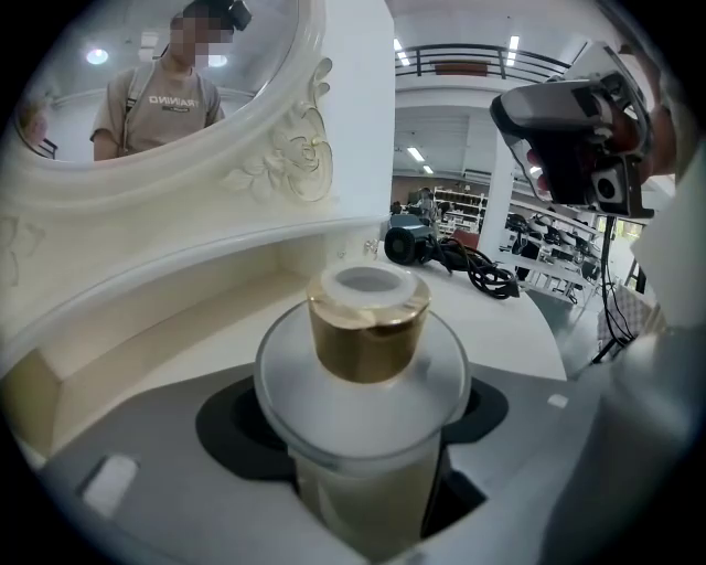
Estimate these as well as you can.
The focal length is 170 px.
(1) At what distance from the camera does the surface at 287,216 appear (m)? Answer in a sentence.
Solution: The estimated depth of the surface at 287,216 from the camera is 0.254m.
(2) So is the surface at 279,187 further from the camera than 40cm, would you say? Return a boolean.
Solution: False
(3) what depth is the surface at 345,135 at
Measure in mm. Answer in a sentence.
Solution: Seen from the camera, the surface at 345,135 lies at a depth of 328mm.
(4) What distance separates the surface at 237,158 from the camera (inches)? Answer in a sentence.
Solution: Looking through the camera, the surface at 237,158 is about 6.3in away.
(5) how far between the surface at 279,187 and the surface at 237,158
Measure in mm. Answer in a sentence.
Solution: Measured point to point, the surface at 279,187 and the surface at 237,158 are 78mm apart.
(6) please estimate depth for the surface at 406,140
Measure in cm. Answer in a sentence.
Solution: The surface at 406,140 appears at a camera distance of 317.4cm.
